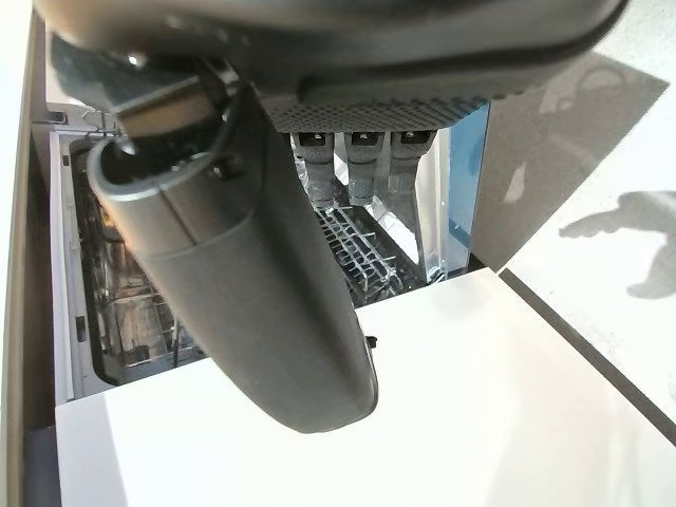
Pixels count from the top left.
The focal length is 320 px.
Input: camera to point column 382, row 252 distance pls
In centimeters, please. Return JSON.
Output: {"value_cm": 62.9}
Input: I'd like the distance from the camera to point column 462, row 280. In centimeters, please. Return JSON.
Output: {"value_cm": 58.8}
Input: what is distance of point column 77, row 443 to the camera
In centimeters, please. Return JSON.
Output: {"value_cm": 26.0}
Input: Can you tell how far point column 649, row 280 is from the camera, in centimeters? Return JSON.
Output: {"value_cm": 48.2}
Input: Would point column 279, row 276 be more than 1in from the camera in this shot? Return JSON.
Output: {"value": true}
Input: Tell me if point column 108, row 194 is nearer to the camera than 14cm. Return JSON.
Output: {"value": true}
